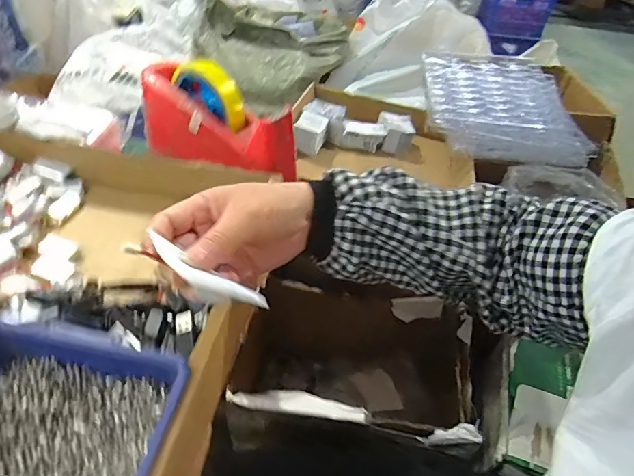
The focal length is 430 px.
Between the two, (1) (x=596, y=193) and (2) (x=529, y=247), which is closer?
(2) (x=529, y=247)

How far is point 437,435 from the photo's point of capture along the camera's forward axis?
68.8 cm

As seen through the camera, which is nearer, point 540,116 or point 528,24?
point 540,116

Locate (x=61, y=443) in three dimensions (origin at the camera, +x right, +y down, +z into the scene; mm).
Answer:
(-160, 129, 271)

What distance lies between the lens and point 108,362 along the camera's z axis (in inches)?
11.44

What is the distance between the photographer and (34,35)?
65.05 inches

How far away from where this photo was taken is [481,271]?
1.101ft

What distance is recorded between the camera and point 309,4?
2407mm

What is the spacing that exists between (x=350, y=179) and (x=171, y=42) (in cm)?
109.6

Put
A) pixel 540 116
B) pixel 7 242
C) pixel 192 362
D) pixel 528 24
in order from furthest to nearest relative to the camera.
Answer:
pixel 528 24 → pixel 540 116 → pixel 7 242 → pixel 192 362

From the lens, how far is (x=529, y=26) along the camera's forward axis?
8.082ft

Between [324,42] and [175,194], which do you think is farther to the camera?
[324,42]

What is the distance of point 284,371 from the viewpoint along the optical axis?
1.027m

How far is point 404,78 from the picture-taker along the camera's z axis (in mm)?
1256

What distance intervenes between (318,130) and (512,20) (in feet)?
7.008

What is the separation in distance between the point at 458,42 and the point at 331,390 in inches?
42.44

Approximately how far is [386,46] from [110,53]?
30.96 inches

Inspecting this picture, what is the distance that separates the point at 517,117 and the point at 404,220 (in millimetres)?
592

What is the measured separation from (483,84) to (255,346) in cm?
78.6

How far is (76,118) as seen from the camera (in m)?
0.502

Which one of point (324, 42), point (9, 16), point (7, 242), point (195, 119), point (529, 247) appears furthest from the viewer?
point (9, 16)

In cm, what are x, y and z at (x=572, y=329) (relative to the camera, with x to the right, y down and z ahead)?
(18.0, 6.4, 30.3)

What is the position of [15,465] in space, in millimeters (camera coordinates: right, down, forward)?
(-179, 135, 256)
